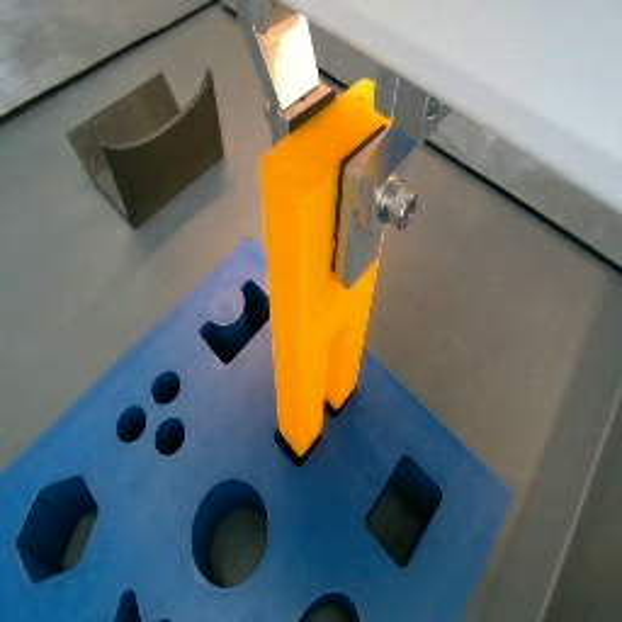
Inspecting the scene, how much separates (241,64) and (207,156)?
163 millimetres

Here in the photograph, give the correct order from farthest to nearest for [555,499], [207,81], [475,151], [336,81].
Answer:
[336,81] → [475,151] → [207,81] → [555,499]

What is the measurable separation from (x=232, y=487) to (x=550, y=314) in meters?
0.293

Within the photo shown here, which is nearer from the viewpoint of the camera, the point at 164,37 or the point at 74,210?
the point at 74,210

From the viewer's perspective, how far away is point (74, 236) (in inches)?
14.76

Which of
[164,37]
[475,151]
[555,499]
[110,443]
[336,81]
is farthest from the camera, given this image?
[164,37]

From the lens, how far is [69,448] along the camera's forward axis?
23.1 cm

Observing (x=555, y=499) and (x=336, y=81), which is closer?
(x=555, y=499)

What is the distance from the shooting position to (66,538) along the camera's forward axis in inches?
9.67

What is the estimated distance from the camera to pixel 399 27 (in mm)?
71

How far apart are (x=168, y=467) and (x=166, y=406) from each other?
3.0 cm

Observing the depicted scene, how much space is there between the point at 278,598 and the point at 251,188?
11.82 inches

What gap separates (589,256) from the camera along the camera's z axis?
1.196 ft

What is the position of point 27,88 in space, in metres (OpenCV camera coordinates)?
(-0.340, -0.209, 0.465)

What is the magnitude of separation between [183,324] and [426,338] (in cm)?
19.8

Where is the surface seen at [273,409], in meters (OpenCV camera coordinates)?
(-0.019, 0.046, 0.242)

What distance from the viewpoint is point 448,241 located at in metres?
0.372

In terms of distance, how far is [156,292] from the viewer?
0.345 m

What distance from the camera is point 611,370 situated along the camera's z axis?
31.1 cm

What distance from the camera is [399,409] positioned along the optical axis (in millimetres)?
243

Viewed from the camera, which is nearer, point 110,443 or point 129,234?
point 110,443

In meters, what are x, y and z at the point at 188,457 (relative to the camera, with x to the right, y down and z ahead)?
(-0.070, 0.065, 0.229)

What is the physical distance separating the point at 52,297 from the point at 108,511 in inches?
7.79
